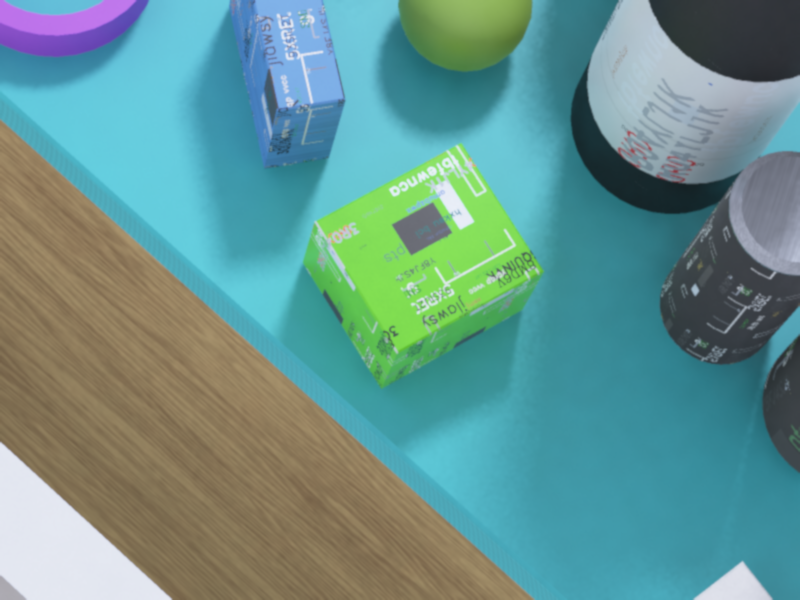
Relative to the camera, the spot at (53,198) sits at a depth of 210 centimeters.
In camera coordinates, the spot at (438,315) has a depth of 111 centimeters.
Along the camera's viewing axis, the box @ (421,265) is 111 centimeters out.
